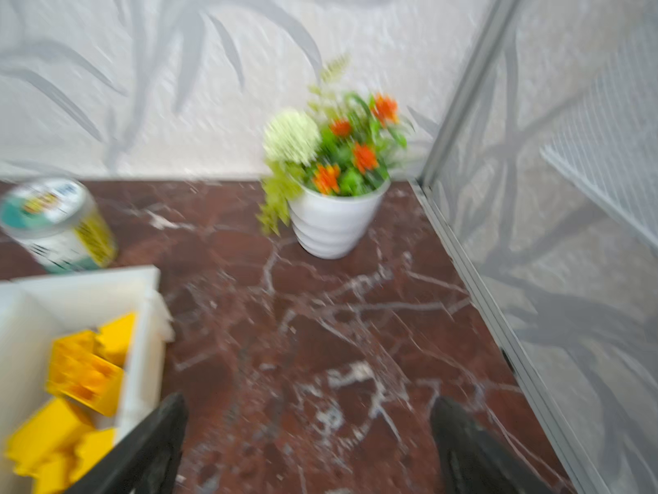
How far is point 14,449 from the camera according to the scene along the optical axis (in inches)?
7.47

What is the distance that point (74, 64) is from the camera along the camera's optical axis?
0.365 metres

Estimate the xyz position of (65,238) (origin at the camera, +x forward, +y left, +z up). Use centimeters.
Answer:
(28.1, 29.1, 0.9)

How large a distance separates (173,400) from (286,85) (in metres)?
0.457

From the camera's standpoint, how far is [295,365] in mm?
300

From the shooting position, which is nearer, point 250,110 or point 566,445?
point 566,445

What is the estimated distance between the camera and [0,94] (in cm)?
36.9

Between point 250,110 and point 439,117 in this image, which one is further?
point 439,117

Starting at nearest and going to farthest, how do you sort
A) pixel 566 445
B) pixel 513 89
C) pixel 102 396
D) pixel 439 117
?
pixel 102 396 → pixel 566 445 → pixel 513 89 → pixel 439 117

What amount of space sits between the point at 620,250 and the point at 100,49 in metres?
0.666

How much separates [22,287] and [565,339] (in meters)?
0.576

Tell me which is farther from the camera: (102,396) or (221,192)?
(221,192)

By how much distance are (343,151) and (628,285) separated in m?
0.312

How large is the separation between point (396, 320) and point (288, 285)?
0.466 feet

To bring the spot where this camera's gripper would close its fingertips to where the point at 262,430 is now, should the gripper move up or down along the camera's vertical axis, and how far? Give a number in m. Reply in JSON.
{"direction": "down", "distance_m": 0.111}

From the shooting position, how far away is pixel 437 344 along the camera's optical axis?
34.3 cm

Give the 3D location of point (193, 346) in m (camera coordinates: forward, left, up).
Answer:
(0.294, 0.150, -0.102)

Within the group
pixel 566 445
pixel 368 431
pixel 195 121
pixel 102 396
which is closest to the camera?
pixel 102 396

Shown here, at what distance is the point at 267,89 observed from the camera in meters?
0.439

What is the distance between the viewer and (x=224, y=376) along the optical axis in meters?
0.281

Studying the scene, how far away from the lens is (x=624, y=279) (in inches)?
12.14

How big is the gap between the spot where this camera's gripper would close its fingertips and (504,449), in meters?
0.057

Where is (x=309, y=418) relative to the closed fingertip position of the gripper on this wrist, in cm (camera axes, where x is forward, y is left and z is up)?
(17.7, 1.1, -10.6)

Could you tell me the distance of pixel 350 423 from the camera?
0.275m

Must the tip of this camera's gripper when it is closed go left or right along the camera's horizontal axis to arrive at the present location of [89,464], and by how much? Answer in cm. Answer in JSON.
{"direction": "left", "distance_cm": 17.2}

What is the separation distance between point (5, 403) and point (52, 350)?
0.198ft

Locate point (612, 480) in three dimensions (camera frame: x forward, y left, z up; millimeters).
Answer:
(312, -289, -224)
